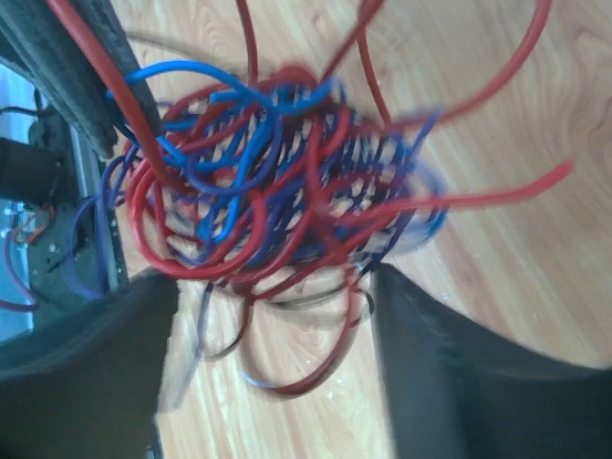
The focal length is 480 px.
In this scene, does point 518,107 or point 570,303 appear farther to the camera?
point 518,107

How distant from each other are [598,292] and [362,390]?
13.3 centimetres

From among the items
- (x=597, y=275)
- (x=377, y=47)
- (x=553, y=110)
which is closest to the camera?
(x=597, y=275)

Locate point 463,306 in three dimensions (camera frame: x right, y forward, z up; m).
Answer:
(0.083, 0.254, -0.041)

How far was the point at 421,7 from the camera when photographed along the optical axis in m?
0.30

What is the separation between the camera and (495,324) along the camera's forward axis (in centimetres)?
24.4

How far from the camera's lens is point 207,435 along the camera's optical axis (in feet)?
1.11

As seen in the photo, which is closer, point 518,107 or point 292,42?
point 518,107

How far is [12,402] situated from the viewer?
0.203ft

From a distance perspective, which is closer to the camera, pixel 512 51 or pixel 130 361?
pixel 130 361

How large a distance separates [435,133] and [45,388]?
25.1 cm

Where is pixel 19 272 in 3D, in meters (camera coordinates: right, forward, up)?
(-0.326, 0.527, -0.049)

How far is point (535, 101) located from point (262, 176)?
18.6 cm

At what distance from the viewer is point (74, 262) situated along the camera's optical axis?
468 millimetres

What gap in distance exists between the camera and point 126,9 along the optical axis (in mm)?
499

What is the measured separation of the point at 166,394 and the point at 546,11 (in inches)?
14.21

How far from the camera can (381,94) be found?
11.91 inches

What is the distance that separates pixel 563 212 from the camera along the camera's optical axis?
23.4 centimetres

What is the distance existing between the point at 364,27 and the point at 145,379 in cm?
27.8

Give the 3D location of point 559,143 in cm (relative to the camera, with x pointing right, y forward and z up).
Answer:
(12.7, 24.0, 4.3)

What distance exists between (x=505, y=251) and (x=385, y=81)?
0.13m

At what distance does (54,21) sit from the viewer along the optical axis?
0.09 meters

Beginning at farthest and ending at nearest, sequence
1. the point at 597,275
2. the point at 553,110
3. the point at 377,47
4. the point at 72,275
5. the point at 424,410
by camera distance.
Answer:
the point at 72,275 → the point at 377,47 → the point at 553,110 → the point at 597,275 → the point at 424,410
